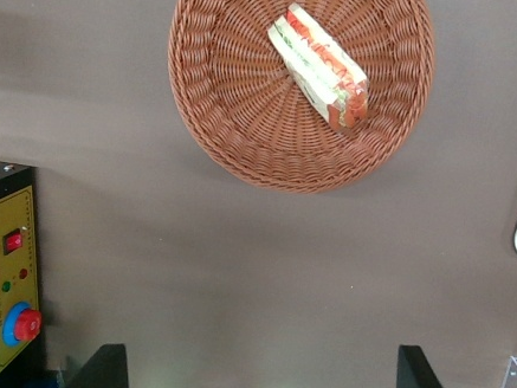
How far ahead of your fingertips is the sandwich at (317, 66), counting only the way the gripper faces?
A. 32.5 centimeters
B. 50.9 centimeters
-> A
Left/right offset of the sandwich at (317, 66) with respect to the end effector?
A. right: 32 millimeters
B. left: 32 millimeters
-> A
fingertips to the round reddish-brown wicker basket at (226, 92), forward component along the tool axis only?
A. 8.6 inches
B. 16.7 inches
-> B
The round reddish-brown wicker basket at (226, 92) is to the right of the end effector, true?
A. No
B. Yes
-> A
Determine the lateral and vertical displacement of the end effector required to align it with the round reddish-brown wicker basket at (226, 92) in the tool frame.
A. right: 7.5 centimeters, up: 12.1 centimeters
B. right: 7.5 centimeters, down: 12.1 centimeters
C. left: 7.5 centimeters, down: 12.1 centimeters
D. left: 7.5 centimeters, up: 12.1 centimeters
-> D
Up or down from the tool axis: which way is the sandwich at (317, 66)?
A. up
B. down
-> A
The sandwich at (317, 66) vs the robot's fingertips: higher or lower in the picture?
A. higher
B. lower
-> A
